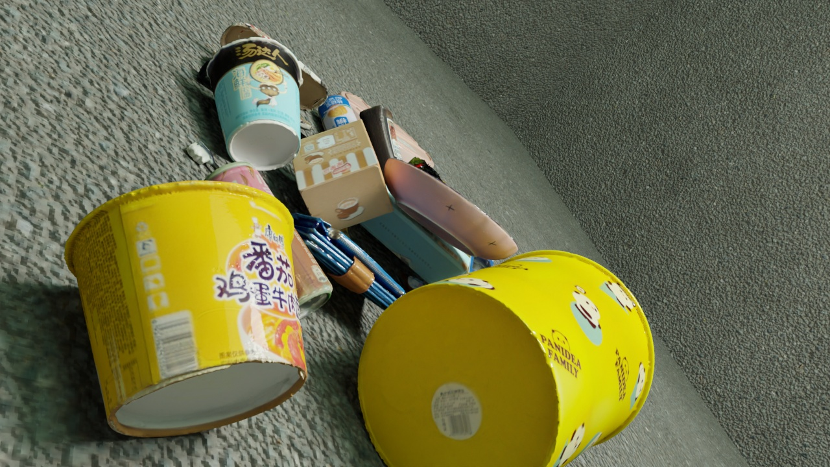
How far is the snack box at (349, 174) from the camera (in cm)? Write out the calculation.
Edge pixels: (323, 131), (356, 224)
Actual span ≈ 11.6 cm
Span in the image = √((356 - 323)² + (224 - 131)²) = 99 px
Focal length ≈ 600 px
Distance from the camera = focal length · actual span / span in the image = 600 · 11.6 / 99 = 70.3 cm
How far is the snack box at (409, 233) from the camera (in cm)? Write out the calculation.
Edge pixels: (360, 223), (471, 269)
Actual span ≈ 16.3 cm
Span in the image = √((471 - 360)² + (269 - 223)²) = 120 px
Distance from the camera = focal length · actual span / span in the image = 600 · 16.3 / 120 = 81.5 cm
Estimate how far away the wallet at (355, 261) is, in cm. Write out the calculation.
Edge pixels: (291, 214), (395, 301)
Actual span ≈ 14.0 cm
Span in the image = √((395 - 291)² + (301 - 214)²) = 136 px
Distance from the camera = focal length · actual span / span in the image = 600 · 14.0 / 136 = 61.8 cm
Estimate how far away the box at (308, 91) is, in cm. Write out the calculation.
Edge pixels: (221, 35), (311, 128)
Actual span ≈ 17.4 cm
Span in the image = √((311 - 221)² + (128 - 35)²) = 129 px
Distance from the camera = focal length · actual span / span in the image = 600 · 17.4 / 129 = 80.9 cm
